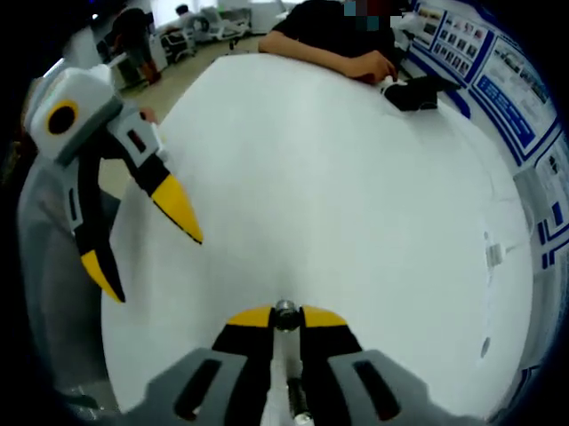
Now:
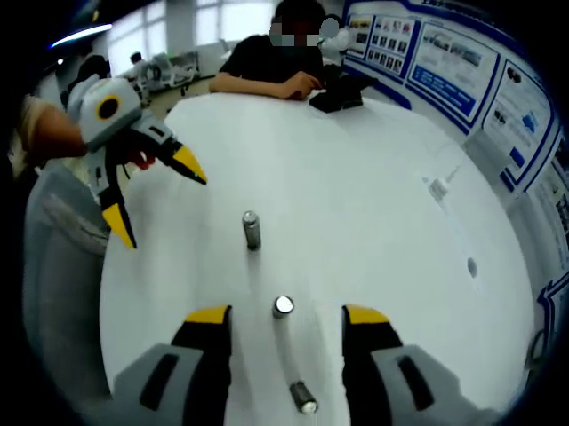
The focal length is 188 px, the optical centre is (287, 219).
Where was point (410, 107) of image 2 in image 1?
[469, 116]
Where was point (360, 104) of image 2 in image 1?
[434, 107]
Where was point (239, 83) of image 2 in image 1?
[295, 48]
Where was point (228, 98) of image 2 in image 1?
[279, 62]
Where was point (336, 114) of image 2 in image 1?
[410, 115]
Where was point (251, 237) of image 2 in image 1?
[279, 322]
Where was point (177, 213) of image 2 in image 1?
[185, 234]
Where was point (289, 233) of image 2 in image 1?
[329, 302]
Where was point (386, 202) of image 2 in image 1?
[445, 266]
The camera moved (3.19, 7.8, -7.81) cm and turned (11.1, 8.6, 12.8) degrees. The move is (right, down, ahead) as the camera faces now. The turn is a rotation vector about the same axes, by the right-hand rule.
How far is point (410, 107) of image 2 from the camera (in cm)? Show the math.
In image 1: (469, 116)
Lens distortion: too large to triangulate
Depth by eye ≈ 177.7 cm
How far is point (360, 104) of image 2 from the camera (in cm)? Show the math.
In image 1: (434, 107)
Lens distortion: too large to triangulate
Depth by eye ≈ 51.3 cm
